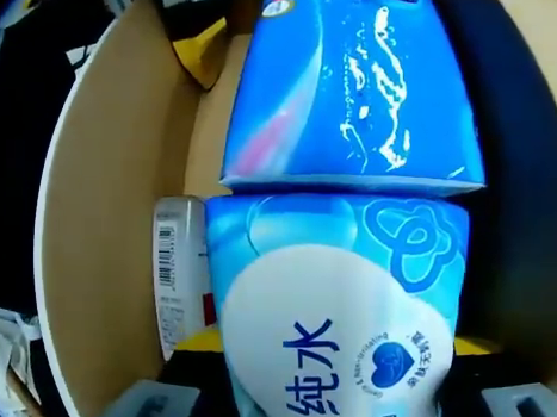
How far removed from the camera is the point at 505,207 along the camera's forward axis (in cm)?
5.9

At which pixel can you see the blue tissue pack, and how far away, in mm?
[347,79], 77 mm

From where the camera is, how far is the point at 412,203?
7.3cm

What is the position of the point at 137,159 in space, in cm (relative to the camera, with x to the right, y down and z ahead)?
(-6.9, -2.4, 10.8)

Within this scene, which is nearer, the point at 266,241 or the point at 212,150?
the point at 266,241

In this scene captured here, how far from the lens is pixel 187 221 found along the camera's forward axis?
106 mm

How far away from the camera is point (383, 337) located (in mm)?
62

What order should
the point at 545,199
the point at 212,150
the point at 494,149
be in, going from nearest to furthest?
the point at 545,199, the point at 494,149, the point at 212,150

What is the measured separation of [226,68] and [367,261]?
16.1 centimetres

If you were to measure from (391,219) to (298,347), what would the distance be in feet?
0.157

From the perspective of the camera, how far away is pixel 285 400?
0.202 ft

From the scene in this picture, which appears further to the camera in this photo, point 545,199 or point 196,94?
point 196,94

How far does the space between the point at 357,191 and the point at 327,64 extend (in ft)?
0.155

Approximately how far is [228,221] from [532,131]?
0.337 ft

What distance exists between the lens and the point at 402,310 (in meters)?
0.064

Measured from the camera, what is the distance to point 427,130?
0.070 metres

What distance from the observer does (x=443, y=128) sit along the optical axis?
7.0 centimetres

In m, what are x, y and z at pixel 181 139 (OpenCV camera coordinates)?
(-0.061, -0.042, 0.144)
